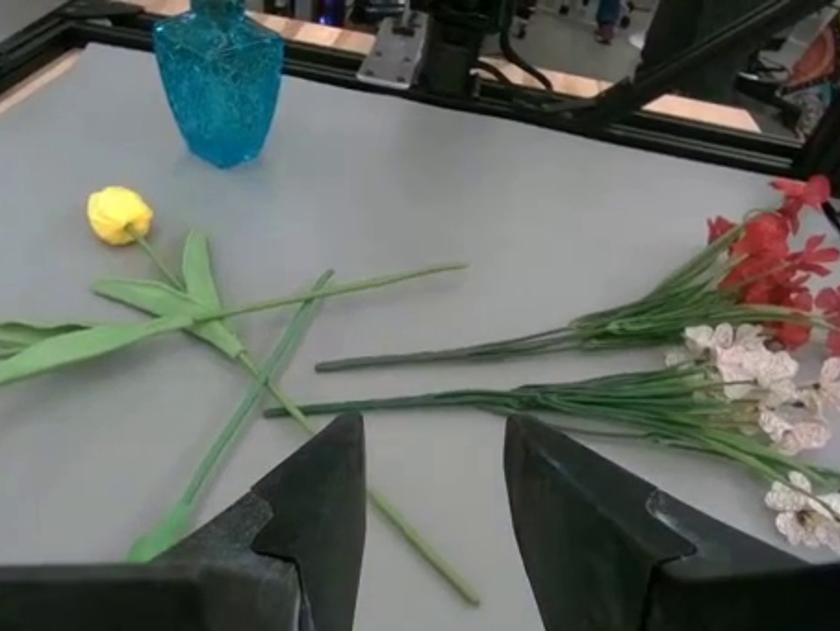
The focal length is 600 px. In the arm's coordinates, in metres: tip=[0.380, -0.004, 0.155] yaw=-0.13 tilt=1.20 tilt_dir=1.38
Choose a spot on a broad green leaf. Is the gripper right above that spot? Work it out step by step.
Broad green leaf: pixel (88, 344)
Going straight down, the gripper lands: below the image
Gap right in the image ≈ -0.136 m
Gap up in the image ≈ 0.148 m
Image right, in the arm's axes = (cos(yaw), sin(yaw)) = (cos(-0.13), sin(-0.13)) = (0.992, -0.130)
Image up, in the arm's axes = (-sin(yaw), cos(yaw)) = (0.130, 0.992)
Move = gap right × image right + gap up × image up = -0.136 × (0.992, -0.130) + 0.148 × (0.130, 0.992) = (-0.116, 0.164) m
Goal = tip + move = (0.380, -0.004) + (-0.116, 0.164) = (0.264, 0.160) m
Distance to move = √((-0.116)² + 0.164²) = 0.201 m
Lined up (within 0.02 m)? 0.201 ≥ 0.02, so no
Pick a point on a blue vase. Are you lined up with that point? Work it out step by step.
Blue vase: pixel (219, 54)
Going straight down, the gripper lands: below the image
Gap right in the image ≈ -0.114 m
Gap up in the image ≈ 0.358 m
Image right, in the arm's axes = (cos(yaw), sin(yaw)) = (cos(-0.13), sin(-0.13)) = (0.992, -0.130)
Image up, in the arm's axes = (-sin(yaw), cos(yaw)) = (0.130, 0.992)
Move = gap right × image right + gap up × image up = -0.114 × (0.992, -0.130) + 0.358 × (0.130, 0.992) = (-0.067, 0.370) m
Goal = tip + move = (0.380, -0.004) + (-0.067, 0.370) = (0.313, 0.366) m
Distance to move = √((-0.067)² + 0.370²) = 0.376 m
Lined up (within 0.02 m)? 0.376 ≥ 0.02, so no
